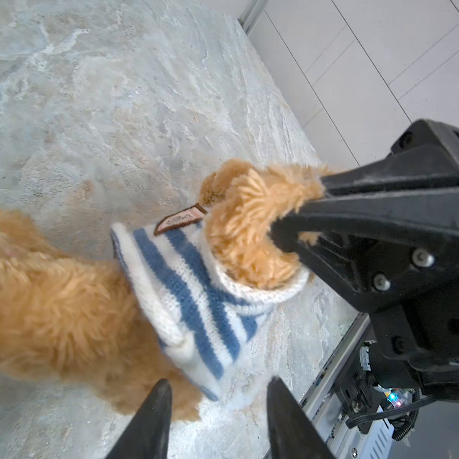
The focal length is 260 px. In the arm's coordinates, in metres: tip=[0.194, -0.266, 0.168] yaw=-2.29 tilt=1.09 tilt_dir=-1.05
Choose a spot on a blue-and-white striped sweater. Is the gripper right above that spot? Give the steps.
Blue-and-white striped sweater: at (206, 313)
Where the gripper would land: (111, 401)
Offset right in the image ≈ -0.003 m
Offset up in the image ≈ 0.028 m
Image right, in the arm's axes = (cos(yaw), sin(yaw)) = (cos(-2.29), sin(-2.29)) = (-0.659, -0.752)
Image up, in the arm's axes = (-sin(yaw), cos(yaw)) = (0.752, -0.659)
Move = offset right × image right + offset up × image up = -0.003 × (-0.659, -0.752) + 0.028 × (0.752, -0.659) = (0.023, -0.016) m
New position = tip + move = (0.194, -0.266) + (0.023, -0.016) = (0.217, -0.282) m
Distance to move = √(0.023² + (-0.016)²) = 0.028 m
Lined up (within 0.02 m)? 0.028 ≥ 0.02, so no
